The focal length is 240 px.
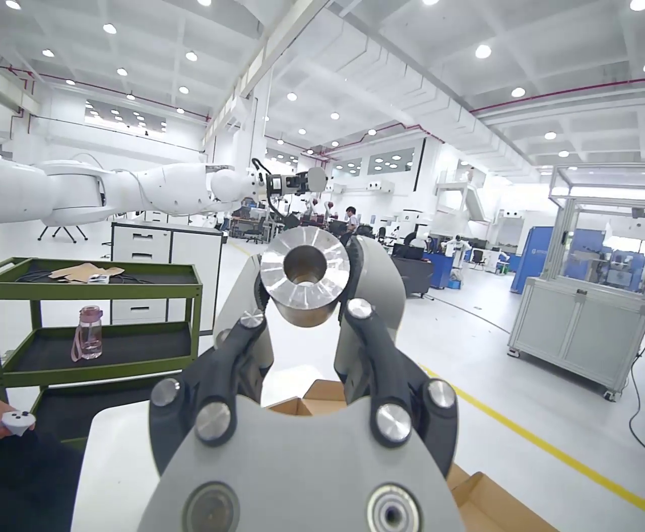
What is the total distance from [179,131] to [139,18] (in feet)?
10.10

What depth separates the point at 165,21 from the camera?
11.381ft

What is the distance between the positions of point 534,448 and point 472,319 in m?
2.07

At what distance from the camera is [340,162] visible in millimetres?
6708

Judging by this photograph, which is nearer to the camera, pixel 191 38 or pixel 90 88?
pixel 191 38

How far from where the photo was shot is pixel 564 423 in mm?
1371

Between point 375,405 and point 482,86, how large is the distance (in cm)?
555.6

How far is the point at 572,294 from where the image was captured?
180.6 centimetres

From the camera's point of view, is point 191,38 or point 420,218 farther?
point 191,38

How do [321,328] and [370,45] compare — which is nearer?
[321,328]

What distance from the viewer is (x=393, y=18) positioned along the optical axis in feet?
9.55

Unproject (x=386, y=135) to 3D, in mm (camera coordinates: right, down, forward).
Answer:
(1881, -3160, 6234)

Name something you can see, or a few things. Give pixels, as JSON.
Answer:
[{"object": "metal bushing", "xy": [305, 262]}]

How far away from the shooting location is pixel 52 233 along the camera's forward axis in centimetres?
373.3

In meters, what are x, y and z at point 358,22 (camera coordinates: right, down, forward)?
(0.592, -3.146, 3.059)

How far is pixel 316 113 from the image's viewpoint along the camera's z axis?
5589mm

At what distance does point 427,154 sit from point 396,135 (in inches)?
36.85

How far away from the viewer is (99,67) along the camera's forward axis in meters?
4.75
